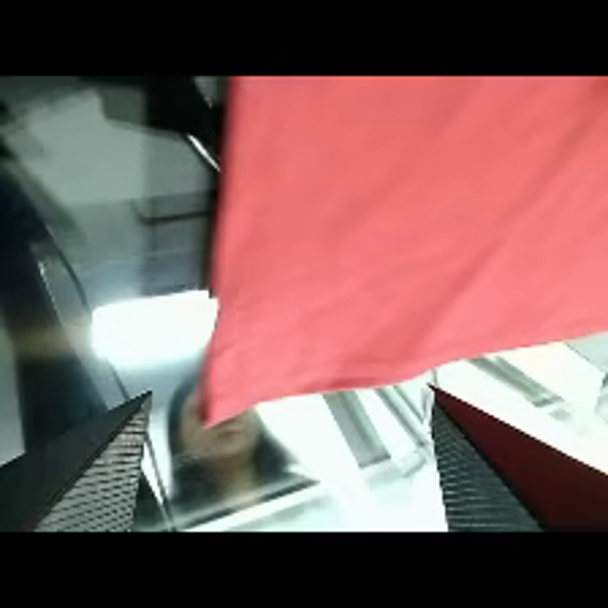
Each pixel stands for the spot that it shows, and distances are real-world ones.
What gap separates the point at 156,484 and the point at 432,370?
159 millimetres

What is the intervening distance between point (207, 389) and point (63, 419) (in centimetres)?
6.2

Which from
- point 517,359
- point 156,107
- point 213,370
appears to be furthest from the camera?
point 517,359

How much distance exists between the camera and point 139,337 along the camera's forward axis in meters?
0.257

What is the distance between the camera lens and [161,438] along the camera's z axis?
30.1cm

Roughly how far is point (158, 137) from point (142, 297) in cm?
6.5

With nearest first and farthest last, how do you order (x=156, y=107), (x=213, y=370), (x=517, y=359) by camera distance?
(x=156, y=107)
(x=213, y=370)
(x=517, y=359)

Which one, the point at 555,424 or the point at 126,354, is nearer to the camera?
the point at 126,354

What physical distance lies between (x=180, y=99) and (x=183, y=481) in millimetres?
199

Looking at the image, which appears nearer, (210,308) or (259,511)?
(210,308)

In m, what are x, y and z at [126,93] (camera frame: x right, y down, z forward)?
(-0.046, -0.065, 0.191)

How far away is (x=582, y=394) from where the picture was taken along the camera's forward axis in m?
0.475

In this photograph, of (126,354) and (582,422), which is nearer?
(126,354)

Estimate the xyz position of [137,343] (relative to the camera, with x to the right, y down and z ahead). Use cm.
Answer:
(-5.8, 1.1, 25.8)

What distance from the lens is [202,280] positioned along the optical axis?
0.251 m

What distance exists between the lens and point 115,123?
196mm

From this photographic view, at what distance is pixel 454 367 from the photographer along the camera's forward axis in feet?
1.223

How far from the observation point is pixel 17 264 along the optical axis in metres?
0.213

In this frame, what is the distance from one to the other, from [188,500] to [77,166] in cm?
20.0

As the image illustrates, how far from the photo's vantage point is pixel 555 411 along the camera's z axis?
1.551ft

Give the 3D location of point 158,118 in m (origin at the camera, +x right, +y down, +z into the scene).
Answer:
(-0.038, -0.060, 0.200)

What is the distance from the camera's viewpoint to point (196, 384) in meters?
0.288

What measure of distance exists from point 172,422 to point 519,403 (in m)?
0.254
